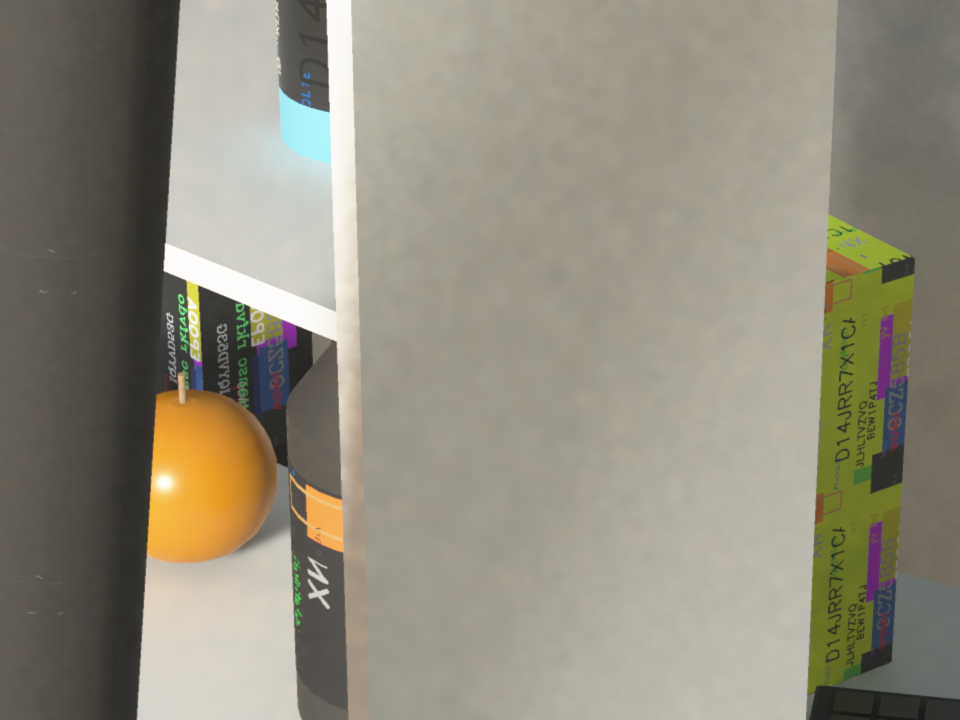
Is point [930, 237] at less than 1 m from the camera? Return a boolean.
False
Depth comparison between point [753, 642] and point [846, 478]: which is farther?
When point [753, 642] and point [846, 478] are compared by camera distance, the farther is point [846, 478].
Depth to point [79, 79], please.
The depth of point [79, 79] is 0.57 m.
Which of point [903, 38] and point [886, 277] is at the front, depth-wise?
For point [903, 38] versus point [886, 277], closer to the camera is point [886, 277].
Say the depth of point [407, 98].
The camera is separated from point [407, 98] by 0.75 m.
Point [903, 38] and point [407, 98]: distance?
The segment joining point [903, 38] and point [407, 98] has a length of 0.93 m.
